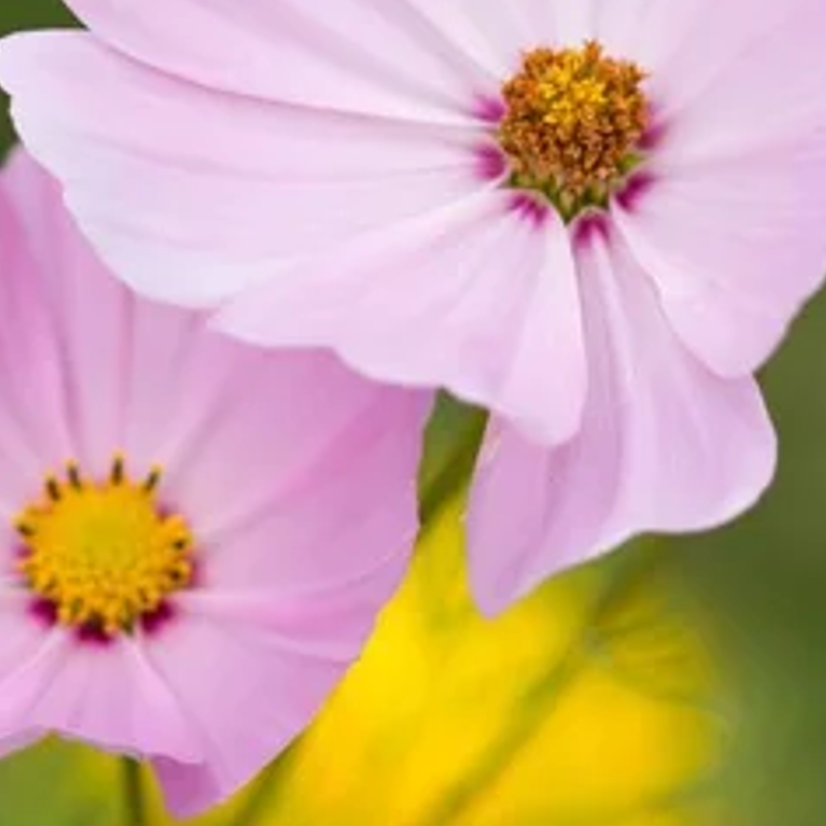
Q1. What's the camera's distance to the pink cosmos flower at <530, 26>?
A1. 33.1 centimeters

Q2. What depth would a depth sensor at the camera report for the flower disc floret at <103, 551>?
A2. 31.3 centimeters

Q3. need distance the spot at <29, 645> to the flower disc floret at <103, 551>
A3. 1.0 centimeters

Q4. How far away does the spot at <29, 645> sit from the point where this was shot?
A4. 30.6 centimeters

